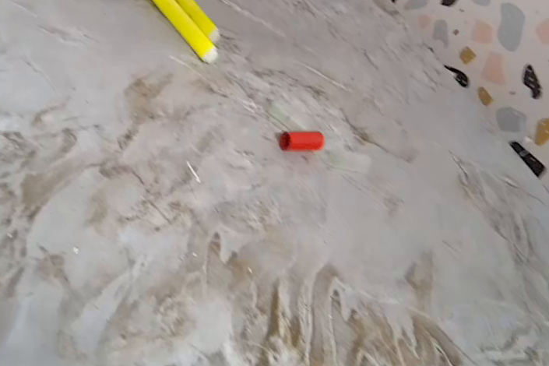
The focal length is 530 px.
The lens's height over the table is 10 in.
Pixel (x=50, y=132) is 0 in above the table.
